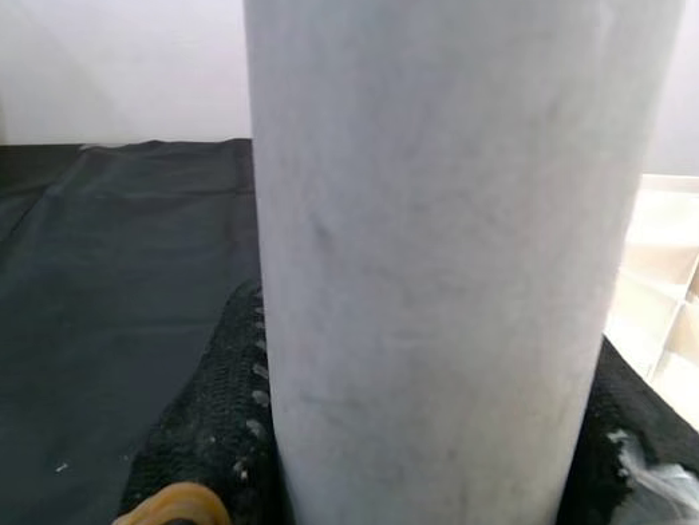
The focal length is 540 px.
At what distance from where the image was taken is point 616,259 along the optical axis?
0.203 ft

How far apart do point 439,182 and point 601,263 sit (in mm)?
21

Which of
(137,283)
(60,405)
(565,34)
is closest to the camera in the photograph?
(565,34)

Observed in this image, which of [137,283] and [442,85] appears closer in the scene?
[442,85]

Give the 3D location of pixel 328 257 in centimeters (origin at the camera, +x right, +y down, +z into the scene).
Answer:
(-0.2, 0.0, 5.7)

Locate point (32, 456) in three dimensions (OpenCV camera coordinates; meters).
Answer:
(-0.154, 0.094, 0.261)

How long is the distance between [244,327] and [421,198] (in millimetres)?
29

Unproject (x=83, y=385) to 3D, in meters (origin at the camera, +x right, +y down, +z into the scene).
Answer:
(-0.149, 0.068, 0.300)

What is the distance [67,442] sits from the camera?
0.882 feet

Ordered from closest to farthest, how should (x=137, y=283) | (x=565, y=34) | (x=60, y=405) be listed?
(x=565, y=34)
(x=60, y=405)
(x=137, y=283)

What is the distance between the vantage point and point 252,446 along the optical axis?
2.26 inches

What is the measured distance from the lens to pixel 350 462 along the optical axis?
0.06 m

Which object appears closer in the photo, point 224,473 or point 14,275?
point 224,473

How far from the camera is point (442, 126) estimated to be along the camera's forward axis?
2.07 inches

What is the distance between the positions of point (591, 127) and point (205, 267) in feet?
1.23

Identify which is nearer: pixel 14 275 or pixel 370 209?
pixel 370 209

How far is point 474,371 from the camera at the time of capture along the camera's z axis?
0.178 ft

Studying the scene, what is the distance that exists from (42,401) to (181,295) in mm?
111

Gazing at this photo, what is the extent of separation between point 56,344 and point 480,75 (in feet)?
1.13

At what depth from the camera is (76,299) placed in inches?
14.37

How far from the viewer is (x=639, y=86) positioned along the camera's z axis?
54 mm

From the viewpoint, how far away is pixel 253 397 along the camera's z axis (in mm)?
61

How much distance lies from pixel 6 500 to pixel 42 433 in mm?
37
